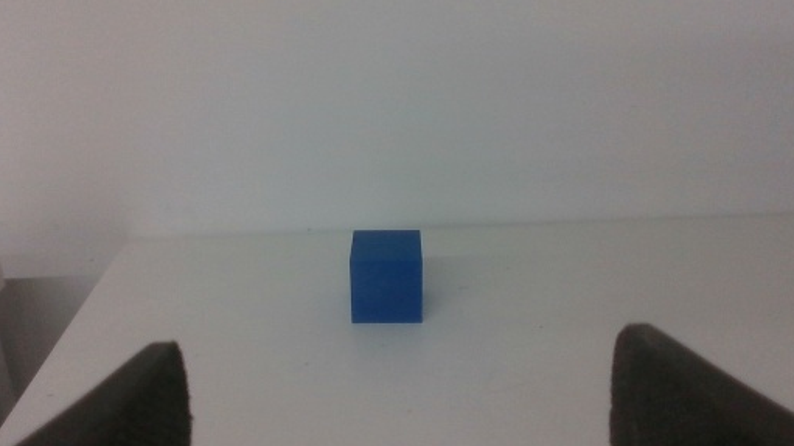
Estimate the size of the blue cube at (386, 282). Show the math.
Actual size ≈ 7.0 cm
Edges: (386, 230), (386, 322)
Size in pixels = 322 - 230 = 92 px
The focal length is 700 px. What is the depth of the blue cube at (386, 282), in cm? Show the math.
Distance = focal length × actual size / size in pixels = 700 × 7.0 / 92 = 53.3 cm
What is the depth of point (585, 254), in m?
0.601
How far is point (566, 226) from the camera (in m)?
0.653
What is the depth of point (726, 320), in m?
0.499
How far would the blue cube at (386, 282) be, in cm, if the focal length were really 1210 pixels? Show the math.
Distance = focal length × actual size / size in pixels = 1210 × 7.0 / 92 = 92.1 cm
